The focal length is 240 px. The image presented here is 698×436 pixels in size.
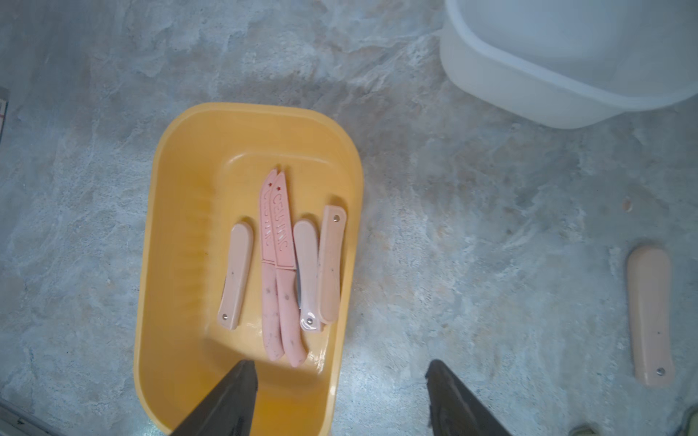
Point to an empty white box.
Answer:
(567,68)

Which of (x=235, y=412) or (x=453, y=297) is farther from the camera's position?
(x=453, y=297)

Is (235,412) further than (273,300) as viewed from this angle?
No

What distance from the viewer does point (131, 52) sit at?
27.9 centimetres

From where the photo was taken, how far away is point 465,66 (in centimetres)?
18.0

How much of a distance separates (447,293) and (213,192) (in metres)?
0.248

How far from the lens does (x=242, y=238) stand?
9.51 inches

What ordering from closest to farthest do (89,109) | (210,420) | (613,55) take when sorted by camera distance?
(210,420) → (613,55) → (89,109)

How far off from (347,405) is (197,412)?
0.210 m

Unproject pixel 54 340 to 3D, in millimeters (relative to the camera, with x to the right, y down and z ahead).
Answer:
(-349, 127, 298)

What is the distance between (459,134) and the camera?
219 mm

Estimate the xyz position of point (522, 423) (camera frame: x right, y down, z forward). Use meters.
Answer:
(0.159, 0.158, 0.212)

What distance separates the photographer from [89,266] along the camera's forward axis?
0.950ft

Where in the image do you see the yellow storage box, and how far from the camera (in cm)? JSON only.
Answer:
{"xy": [181, 226], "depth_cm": 22.3}

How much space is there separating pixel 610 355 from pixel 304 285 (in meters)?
0.263

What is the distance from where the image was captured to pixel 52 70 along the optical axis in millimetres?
297

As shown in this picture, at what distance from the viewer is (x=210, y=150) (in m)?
0.227

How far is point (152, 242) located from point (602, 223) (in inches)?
14.45

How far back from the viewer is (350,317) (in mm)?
238
